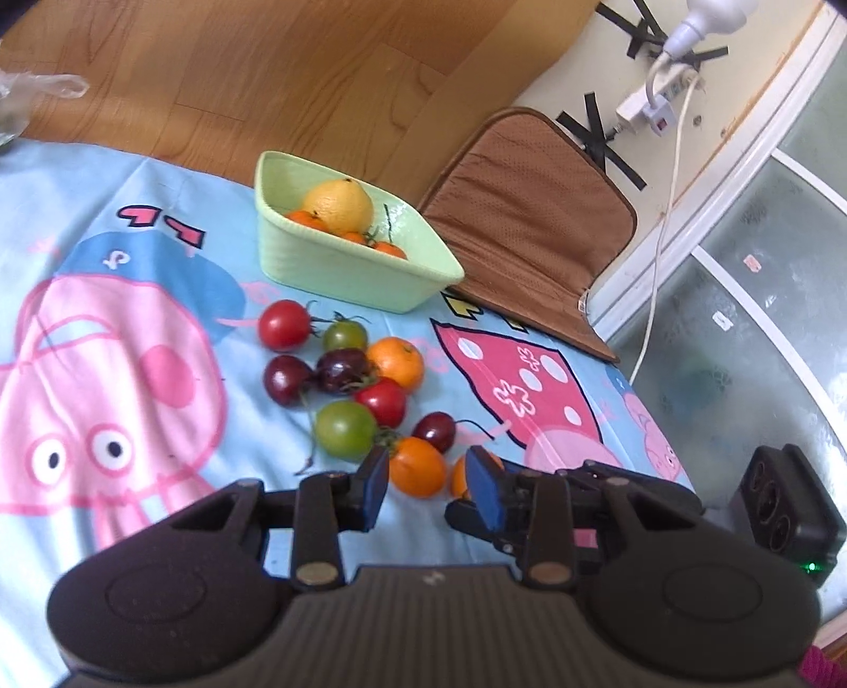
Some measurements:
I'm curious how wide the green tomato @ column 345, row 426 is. Around 3 cm, I'd say.
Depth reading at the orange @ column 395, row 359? It's 23 cm away.
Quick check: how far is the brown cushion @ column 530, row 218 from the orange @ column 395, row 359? It comes to 40 cm.
